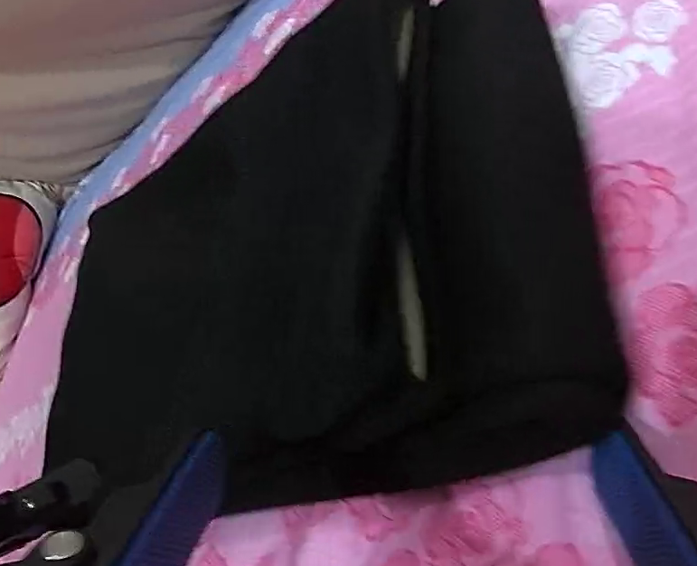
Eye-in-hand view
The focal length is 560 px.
From where the picture was taken, the surface at x=31, y=18 is about 18.8 inches away.
From where the picture was taken, the surface at x=488, y=503 is about 4.9 inches away.
From where the picture was taken, the surface at x=605, y=107 is about 5.9 inches away.
From where the picture was taken, the surface at x=219, y=527 is about 7.7 inches away.
From where the picture was taken, the surface at x=668, y=508 is about 2.9 inches away.
From where the picture was taken, the surface at x=470, y=173 is about 5.3 inches away.
In this image, the depth of the surface at x=442, y=541 is roughly 5.0 inches.
